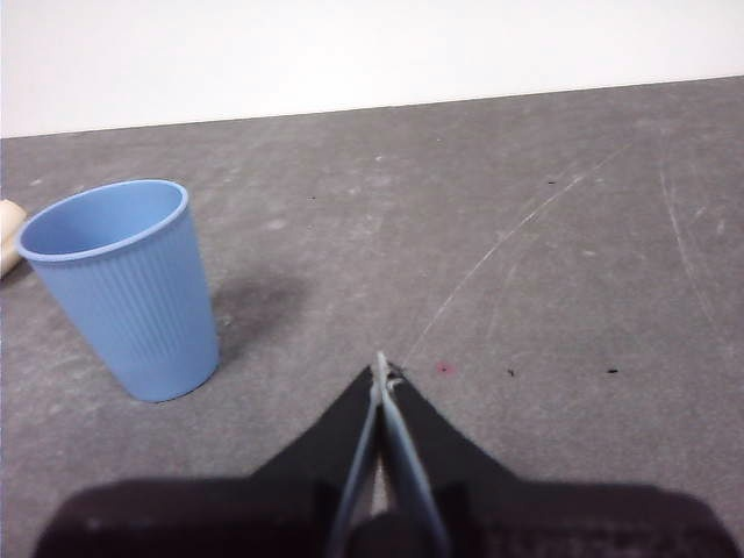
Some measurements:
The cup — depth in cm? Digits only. 24.7
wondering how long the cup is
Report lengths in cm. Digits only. 12.2
